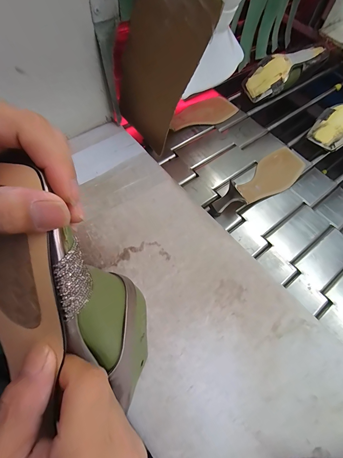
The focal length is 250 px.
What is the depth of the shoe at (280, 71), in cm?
63.1
